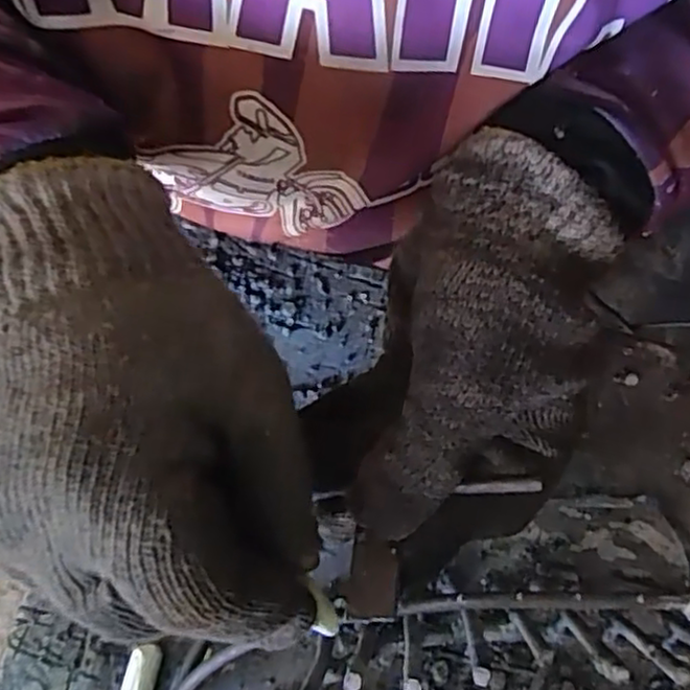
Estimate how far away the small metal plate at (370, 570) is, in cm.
22.9
